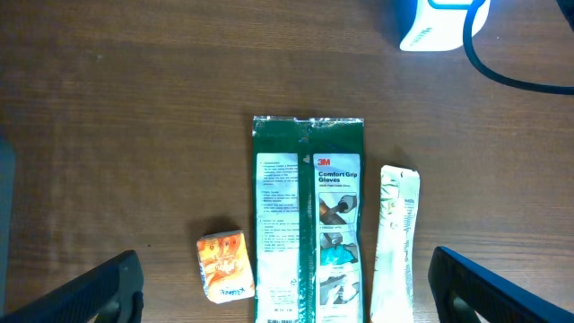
The distance between the lens and the small orange packet at pixel (226, 272) is 32.7 centimeters.
The camera sees the dark green packet at pixel (308, 151) at a depth of 36.5 centimeters.
The true width of the small orange packet at pixel (226, 272) is 5.7 centimeters.
